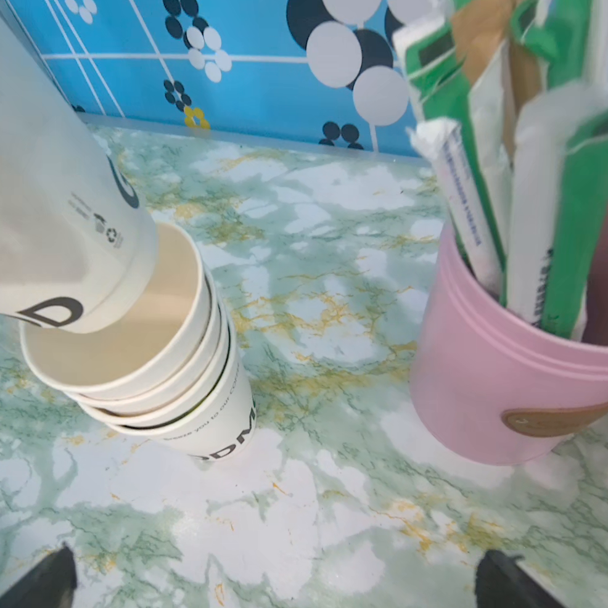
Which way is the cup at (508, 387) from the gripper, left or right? right
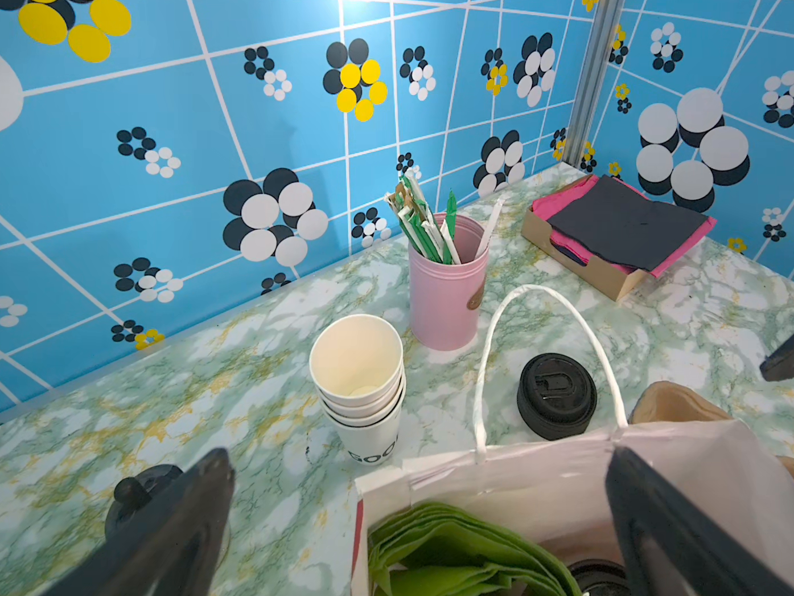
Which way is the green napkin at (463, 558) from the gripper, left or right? right
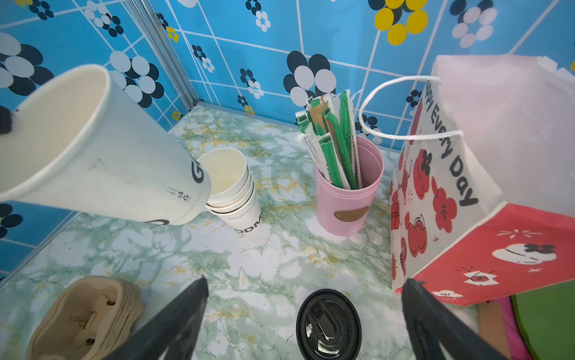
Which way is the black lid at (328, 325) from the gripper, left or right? right
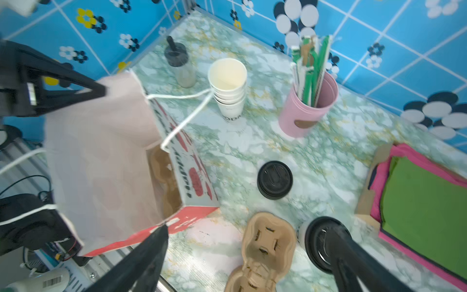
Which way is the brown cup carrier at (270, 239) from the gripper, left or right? right
